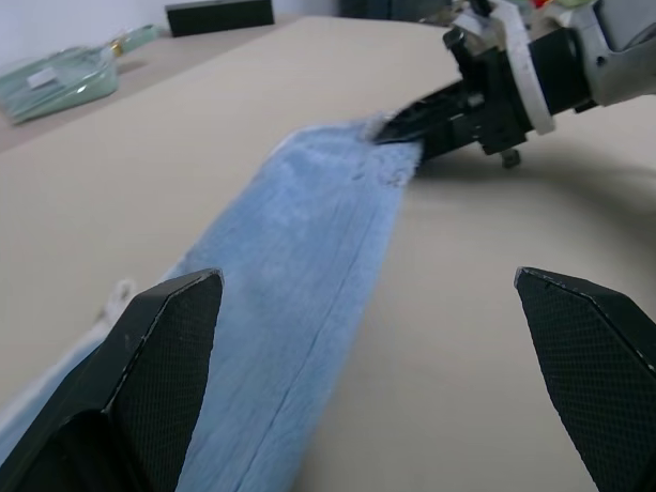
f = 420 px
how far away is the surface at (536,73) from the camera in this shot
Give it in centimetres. Close to 24.9 centimetres.
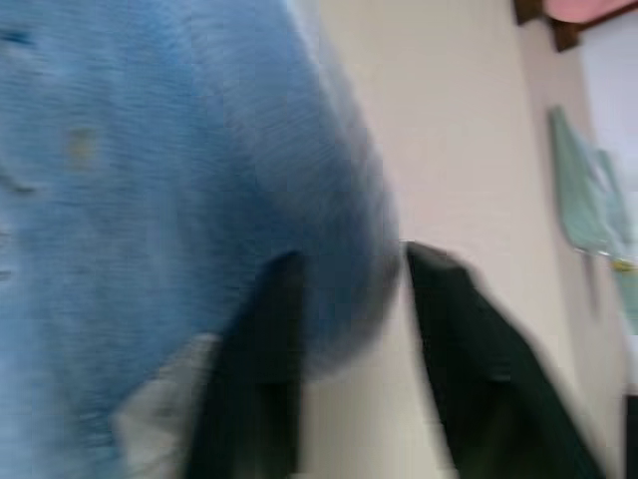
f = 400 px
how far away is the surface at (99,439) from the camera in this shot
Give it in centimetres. Close to 7.7 centimetres.
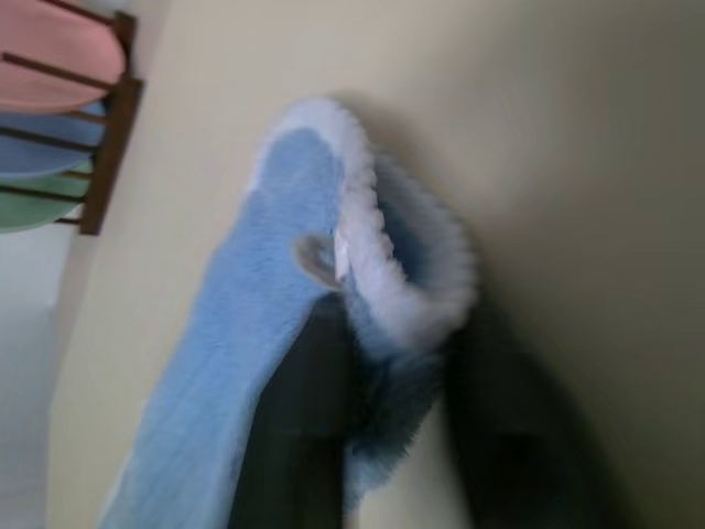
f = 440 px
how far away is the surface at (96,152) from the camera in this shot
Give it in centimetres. Close to 40.8 centimetres.
